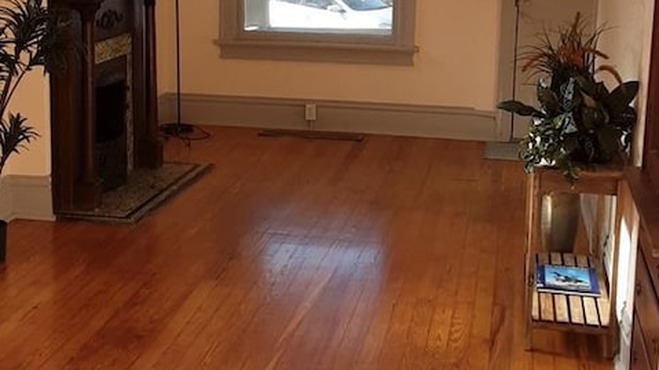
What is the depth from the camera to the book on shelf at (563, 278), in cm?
426.6
